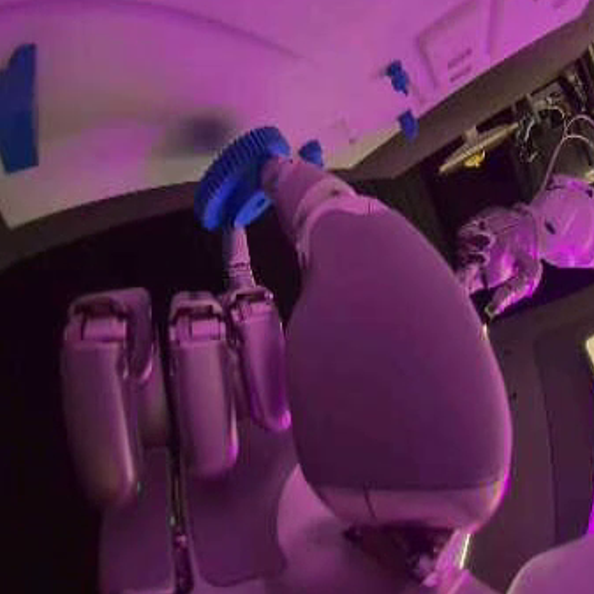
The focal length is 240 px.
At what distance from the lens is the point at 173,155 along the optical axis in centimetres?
12.4

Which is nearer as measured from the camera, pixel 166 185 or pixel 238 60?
pixel 238 60

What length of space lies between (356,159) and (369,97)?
0.507ft

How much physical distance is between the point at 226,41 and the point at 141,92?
0.040m

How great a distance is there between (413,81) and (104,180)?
25.0 centimetres

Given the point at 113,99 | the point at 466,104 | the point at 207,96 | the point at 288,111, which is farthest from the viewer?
the point at 466,104

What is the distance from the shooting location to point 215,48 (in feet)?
0.239

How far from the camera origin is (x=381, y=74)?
0.141 meters

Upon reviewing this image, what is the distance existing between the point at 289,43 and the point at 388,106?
0.156 m

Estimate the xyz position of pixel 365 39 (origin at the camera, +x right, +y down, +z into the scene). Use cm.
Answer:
(4.0, -11.8, 10.0)

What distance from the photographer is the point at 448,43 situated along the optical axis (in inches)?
4.34

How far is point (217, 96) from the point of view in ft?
0.327

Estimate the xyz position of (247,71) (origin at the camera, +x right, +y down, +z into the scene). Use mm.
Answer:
(-25, -88, 94)

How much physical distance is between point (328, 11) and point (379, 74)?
3.36 inches

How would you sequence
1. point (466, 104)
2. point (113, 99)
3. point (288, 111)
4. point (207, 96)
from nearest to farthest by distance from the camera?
point (113, 99) → point (207, 96) → point (288, 111) → point (466, 104)

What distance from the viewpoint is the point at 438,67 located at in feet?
0.459

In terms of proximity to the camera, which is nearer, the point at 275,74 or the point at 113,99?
the point at 113,99

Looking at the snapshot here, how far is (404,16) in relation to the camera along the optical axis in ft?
0.287

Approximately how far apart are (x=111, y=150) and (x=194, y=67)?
0.056m

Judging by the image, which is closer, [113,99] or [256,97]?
[113,99]

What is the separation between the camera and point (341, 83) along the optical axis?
13.5 centimetres

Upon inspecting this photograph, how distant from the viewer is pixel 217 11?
2.25 inches

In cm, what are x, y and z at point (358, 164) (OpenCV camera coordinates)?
(10.0, -16.9, 34.9)
